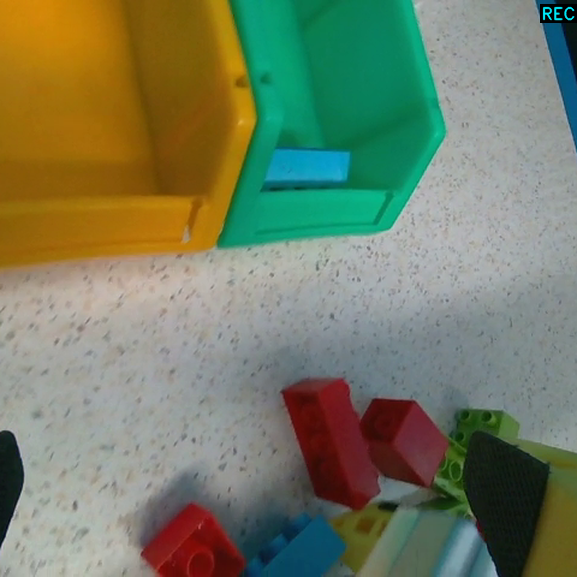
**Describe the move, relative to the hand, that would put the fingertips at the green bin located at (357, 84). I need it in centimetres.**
Approximately 6.6 centimeters right, 5.5 centimeters up and 23.4 centimeters forward.

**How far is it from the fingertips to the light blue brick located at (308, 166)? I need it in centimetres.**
Roughly 18.5 centimeters.

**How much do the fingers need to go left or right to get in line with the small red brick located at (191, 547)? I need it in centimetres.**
Maybe 2.2 centimeters left.

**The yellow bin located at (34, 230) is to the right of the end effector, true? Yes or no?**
no

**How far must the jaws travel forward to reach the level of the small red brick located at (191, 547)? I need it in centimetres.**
5.9 centimeters along the approach axis.

